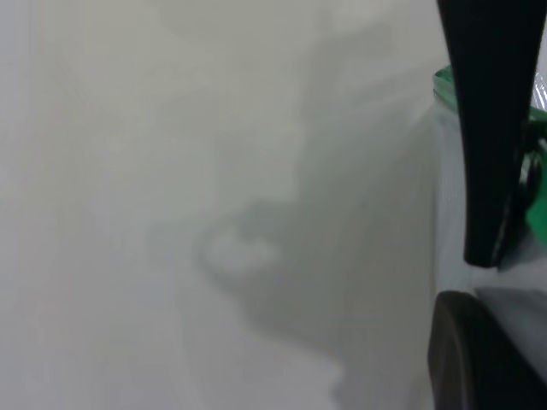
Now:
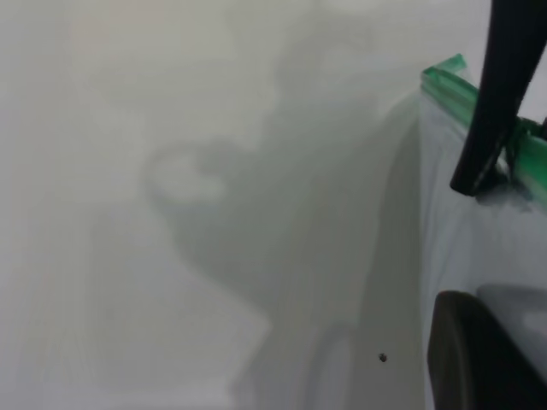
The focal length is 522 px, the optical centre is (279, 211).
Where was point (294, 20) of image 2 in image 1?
[319, 39]
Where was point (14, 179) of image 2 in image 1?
[102, 269]
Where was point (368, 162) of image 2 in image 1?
[430, 162]
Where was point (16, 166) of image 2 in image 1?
[102, 257]
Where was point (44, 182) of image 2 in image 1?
[128, 265]
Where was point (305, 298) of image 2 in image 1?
[397, 319]
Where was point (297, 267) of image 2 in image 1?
[382, 289]
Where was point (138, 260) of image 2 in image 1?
[228, 318]
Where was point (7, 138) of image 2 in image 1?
[88, 233]
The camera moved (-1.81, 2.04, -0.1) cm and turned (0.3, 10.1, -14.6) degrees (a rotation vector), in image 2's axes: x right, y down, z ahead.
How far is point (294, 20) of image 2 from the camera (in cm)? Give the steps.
Same point in image 1: (319, 39)
Lens distortion: small
Corrected for the turn = (319, 39) rotated by (-0.3, -10.1, 14.6) degrees = (269, 47)
Shift in y = 47 - 20 = 27 px
Pixels from centre = 47 - 211 = -164 px
Depth = (focal length × move down - pixels from centre × move ahead) / shift = (522 × 2.04 - (-164) × (-0.1)) / 27 = (1064.88 - 16.4) / 27 = 1048.48 / 27 = 38.8 cm
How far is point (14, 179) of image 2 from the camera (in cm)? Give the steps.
Same point in image 1: (102, 269)
Lens distortion: small
Corrected for the turn = (102, 269) rotated by (-0.3, -10.1, 14.6) degrees = (-18, 214)
Shift in y = 214 - 179 = 35 px
Pixels from centre = 214 - 211 = 3 px
Depth = (focal length × move down - pixels from centre × move ahead) / shift = (522 × 2.04 - 3 × (-0.1)) / 35 = (1064.88 - (-0.3)) / 35 = 1065.18 / 35 = 30.4 cm
